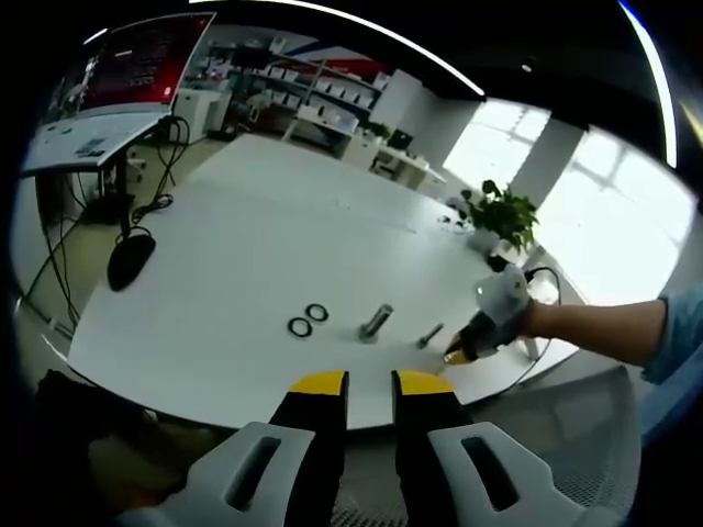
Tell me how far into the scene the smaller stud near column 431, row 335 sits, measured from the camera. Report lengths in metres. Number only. 0.371
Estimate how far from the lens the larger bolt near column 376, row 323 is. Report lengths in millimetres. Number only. 329
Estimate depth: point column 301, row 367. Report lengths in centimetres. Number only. 26.5
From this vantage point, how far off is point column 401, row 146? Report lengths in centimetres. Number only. 357.5
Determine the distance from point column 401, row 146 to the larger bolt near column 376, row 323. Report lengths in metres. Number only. 3.936
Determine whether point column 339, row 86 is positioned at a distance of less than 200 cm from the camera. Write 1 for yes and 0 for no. 0
